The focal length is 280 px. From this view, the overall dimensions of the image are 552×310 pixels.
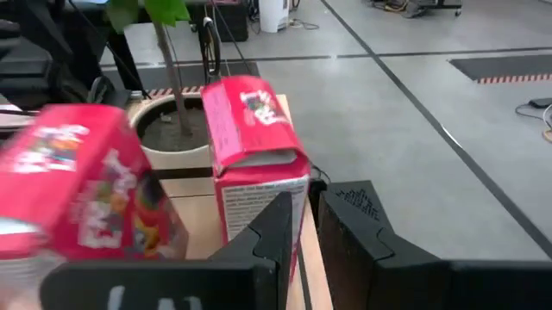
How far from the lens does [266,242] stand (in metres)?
0.065

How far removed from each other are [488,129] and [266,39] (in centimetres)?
236.1

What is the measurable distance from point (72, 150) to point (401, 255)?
121mm

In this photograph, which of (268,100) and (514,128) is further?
(514,128)

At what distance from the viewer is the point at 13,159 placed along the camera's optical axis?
102 millimetres

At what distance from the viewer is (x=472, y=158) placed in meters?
1.739

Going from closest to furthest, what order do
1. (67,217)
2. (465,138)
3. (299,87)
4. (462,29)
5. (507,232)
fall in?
1. (67,217)
2. (507,232)
3. (465,138)
4. (299,87)
5. (462,29)

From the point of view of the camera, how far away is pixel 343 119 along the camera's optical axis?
205.0 cm

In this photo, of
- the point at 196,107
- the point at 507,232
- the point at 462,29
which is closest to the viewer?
the point at 196,107

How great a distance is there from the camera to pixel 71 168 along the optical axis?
0.103 meters

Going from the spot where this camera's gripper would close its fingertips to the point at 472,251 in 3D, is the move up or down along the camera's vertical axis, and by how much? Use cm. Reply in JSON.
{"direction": "down", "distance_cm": 42.1}

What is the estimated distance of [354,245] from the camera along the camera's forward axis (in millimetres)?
68

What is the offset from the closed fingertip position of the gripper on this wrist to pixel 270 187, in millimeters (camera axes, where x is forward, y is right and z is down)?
(1, -14, -6)

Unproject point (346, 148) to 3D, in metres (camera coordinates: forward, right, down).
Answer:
(1.809, 0.433, -0.047)

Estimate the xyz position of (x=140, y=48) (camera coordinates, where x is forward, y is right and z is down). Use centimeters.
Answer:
(288.6, -144.6, -111.6)

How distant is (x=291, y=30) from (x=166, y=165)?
3502 mm

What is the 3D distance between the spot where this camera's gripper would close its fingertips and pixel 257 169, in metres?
0.023

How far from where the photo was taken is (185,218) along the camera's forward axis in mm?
232

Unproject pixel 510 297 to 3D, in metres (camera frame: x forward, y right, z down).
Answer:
(0.035, 0.029, 0.018)

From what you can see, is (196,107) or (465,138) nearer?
(196,107)

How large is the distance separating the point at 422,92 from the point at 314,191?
2315mm

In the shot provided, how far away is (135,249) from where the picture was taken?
135mm

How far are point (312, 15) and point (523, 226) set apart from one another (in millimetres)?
3506

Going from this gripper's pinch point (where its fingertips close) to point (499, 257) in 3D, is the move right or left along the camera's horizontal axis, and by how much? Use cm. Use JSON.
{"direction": "right", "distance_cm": 98.1}

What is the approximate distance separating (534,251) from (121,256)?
5.687 ft

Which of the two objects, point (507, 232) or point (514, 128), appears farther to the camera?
point (514, 128)

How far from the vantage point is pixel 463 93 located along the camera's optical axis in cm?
233.9
